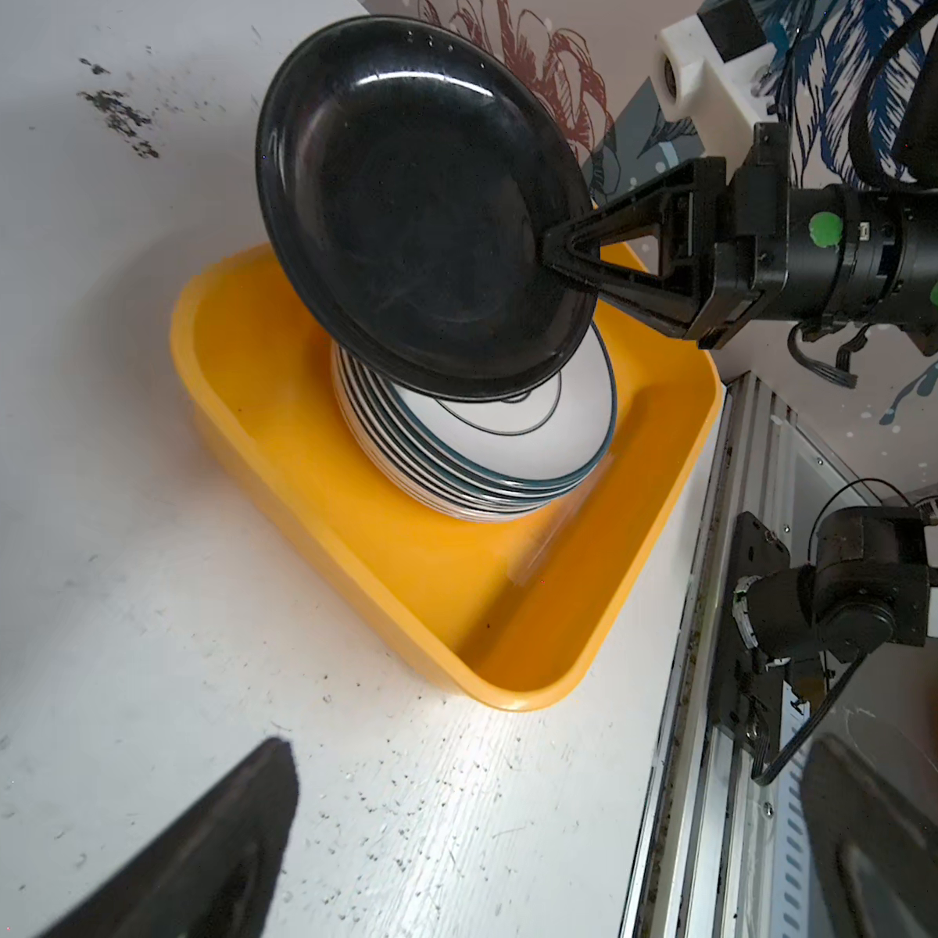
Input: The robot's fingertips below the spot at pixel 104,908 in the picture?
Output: No
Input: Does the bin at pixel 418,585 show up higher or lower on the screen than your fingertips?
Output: Higher
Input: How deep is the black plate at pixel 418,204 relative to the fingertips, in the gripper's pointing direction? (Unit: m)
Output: 0.190m
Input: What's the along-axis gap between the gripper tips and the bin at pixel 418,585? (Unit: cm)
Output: 18.1cm
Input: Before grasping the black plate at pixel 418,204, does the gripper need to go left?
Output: Yes
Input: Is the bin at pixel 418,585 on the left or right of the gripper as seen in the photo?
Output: Left
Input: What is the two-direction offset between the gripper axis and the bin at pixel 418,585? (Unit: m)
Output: Left 0.072m and down 0.110m
